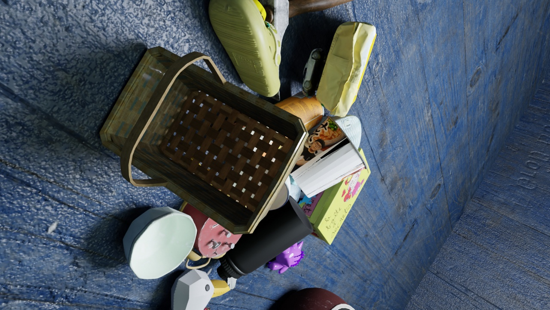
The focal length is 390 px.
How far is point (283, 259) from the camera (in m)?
0.95
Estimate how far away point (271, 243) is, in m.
0.73
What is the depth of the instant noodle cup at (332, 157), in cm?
75.1
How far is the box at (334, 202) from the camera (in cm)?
95.5
